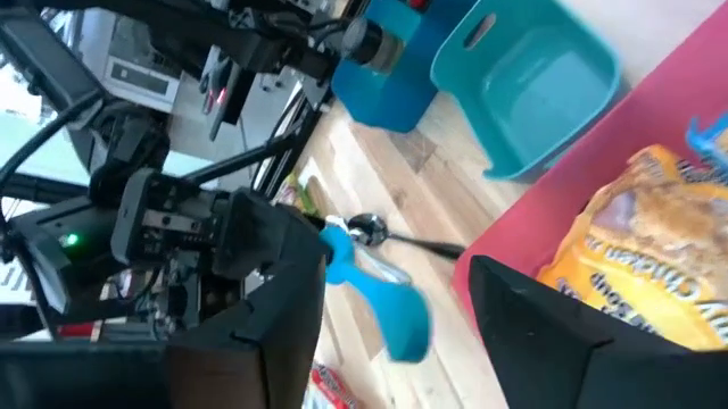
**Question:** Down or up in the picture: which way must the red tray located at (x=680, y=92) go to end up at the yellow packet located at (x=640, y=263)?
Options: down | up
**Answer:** down

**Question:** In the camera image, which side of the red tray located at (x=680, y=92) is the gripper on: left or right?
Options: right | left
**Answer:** left

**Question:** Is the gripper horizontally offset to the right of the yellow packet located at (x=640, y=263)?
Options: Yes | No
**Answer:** No

